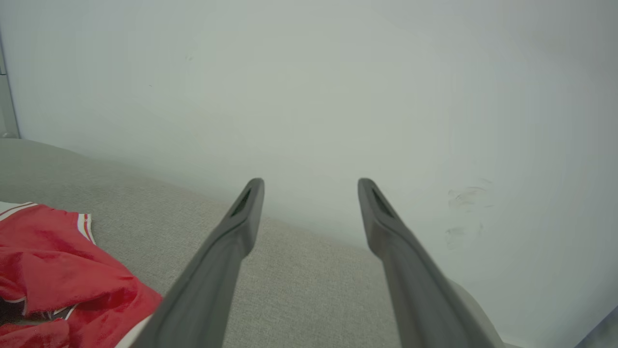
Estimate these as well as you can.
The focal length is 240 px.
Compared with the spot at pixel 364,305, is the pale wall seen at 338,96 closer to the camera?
no

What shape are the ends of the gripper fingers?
Narrow with rounded tips

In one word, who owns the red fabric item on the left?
Unknown

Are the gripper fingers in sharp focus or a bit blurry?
A bit blurry

